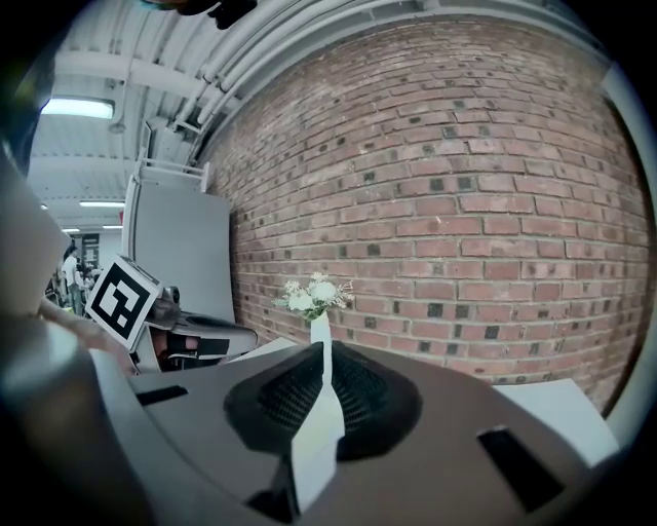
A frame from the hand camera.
Query: Please report the distance between the lens and the spot at pixel (378, 181).
Result: 17 inches
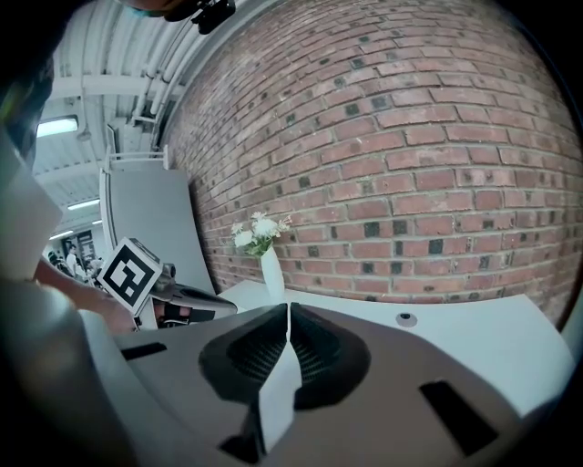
Query: Please report the distance between the lens and the spot at pixel (217, 204).
Result: 28 inches
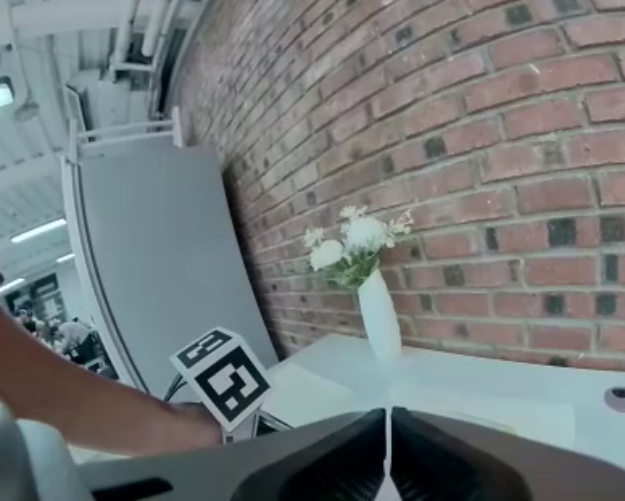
Query: Please report the distance between the lens and the spot at pixel (331, 276).
Result: 19 inches
